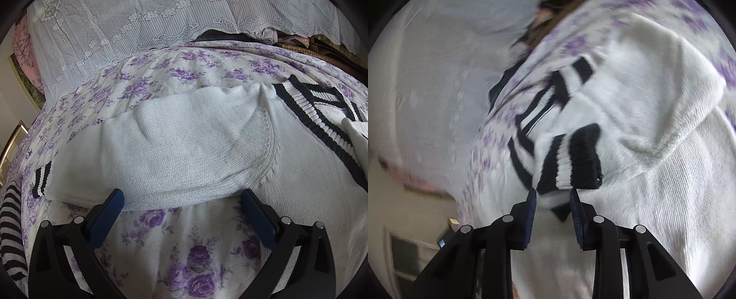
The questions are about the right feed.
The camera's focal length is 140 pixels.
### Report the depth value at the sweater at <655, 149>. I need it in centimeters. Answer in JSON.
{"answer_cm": 8.7}

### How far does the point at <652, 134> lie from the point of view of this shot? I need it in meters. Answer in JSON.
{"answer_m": 0.090}

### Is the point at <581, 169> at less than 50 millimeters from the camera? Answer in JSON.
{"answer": false}

